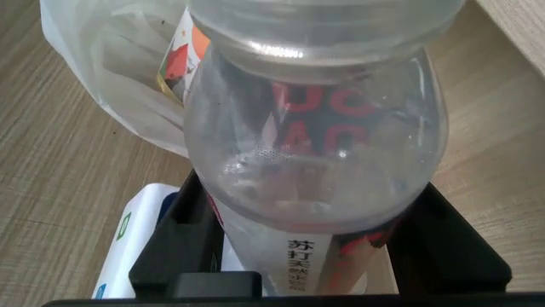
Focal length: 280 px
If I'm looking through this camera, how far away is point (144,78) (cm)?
26.3 cm
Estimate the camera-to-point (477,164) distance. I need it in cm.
31.7 cm
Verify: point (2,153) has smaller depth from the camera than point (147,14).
Yes
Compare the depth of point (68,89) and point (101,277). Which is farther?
Point (68,89)
